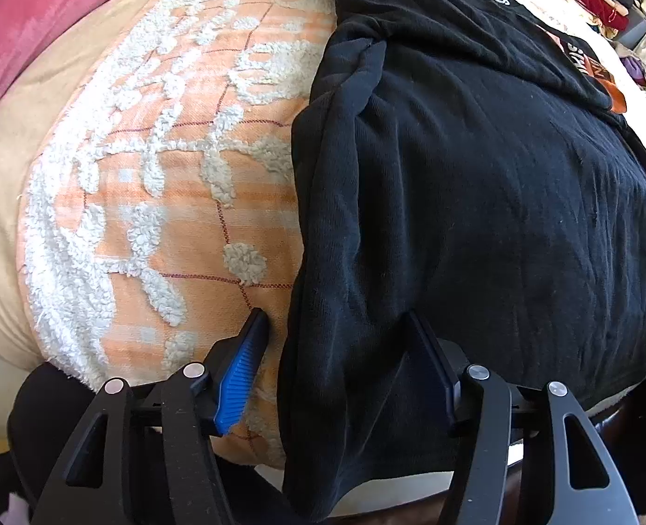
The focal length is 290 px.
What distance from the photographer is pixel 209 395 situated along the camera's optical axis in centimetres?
6.9

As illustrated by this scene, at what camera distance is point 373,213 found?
97 mm

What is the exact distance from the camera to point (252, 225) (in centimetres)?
11.4

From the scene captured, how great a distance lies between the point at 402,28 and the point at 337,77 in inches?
2.99

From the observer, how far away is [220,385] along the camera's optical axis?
0.071m

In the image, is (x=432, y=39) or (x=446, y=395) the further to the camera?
(x=432, y=39)

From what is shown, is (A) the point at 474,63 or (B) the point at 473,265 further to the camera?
(A) the point at 474,63

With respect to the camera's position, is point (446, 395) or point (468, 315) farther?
point (468, 315)

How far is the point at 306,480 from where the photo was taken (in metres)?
0.088

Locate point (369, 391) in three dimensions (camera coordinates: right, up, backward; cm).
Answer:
(1.7, -4.9, -10.0)

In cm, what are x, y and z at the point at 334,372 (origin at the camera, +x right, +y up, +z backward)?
(0.4, -3.8, -9.3)

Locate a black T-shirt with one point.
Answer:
[498,191]

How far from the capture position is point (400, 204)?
9.7 centimetres

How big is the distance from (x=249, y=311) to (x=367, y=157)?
0.241 ft

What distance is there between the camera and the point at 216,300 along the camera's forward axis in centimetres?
11.0

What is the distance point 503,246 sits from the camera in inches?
4.19

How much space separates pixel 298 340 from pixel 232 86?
0.429ft

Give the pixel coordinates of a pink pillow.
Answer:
(32, 29)

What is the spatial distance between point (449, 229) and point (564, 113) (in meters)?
0.169
